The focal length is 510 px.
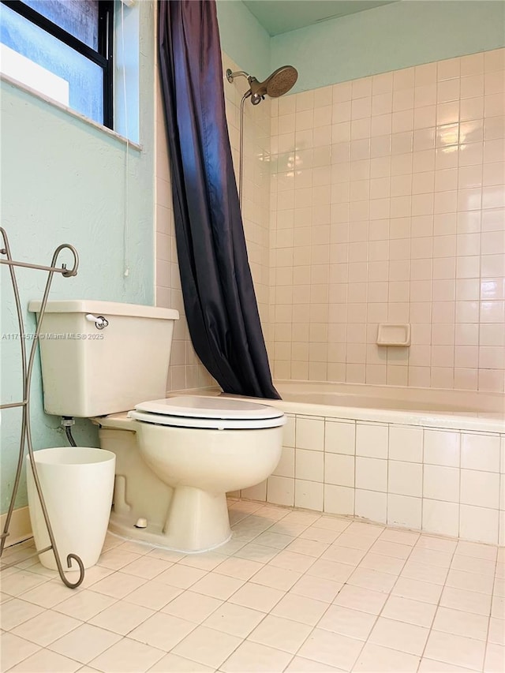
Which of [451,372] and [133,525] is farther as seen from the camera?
[451,372]

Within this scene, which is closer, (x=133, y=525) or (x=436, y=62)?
(x=133, y=525)

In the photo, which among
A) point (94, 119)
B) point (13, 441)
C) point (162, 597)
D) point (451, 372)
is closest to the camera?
point (162, 597)

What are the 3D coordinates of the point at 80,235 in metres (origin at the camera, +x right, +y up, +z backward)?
(-0.60, 0.35, -1.78)

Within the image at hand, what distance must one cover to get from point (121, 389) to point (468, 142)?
211 centimetres

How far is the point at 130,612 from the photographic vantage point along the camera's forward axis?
1.15 metres

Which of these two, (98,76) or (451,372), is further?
(451,372)

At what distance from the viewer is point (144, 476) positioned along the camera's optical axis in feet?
5.37

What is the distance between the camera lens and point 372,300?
279 centimetres

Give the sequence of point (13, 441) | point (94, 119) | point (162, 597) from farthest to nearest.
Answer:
point (94, 119) > point (13, 441) > point (162, 597)

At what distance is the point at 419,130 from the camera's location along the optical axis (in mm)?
2695

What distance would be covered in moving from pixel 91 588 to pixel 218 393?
116cm

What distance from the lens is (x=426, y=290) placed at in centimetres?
266

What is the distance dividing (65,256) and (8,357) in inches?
15.9

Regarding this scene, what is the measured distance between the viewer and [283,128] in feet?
10.0

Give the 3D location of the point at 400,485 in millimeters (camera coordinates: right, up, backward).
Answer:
(493, -497, -1705)

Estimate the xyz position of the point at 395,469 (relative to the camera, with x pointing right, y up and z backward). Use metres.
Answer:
(0.48, -0.44, -1.71)

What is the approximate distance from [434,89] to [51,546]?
269cm

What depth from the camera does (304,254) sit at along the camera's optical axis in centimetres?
299

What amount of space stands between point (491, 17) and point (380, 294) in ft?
4.80

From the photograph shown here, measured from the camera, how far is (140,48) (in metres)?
2.06

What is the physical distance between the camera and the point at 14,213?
1.54m

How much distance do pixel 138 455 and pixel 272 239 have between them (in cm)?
181
